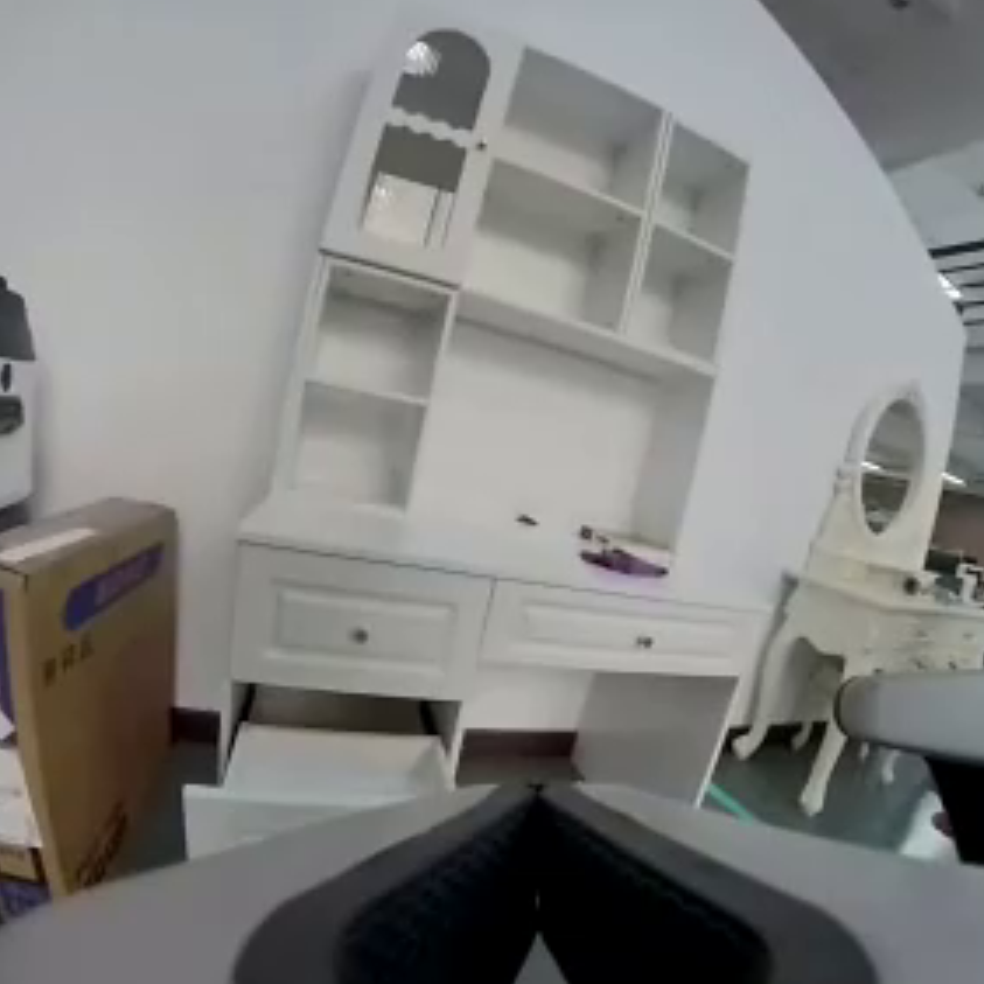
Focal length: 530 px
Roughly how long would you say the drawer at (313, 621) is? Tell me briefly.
In the real world, the longest dimension of the drawer at (313, 621) is about 37.0 centimetres.
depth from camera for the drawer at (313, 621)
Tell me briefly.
Looking through the camera, the drawer at (313, 621) is about 73.9 centimetres away.
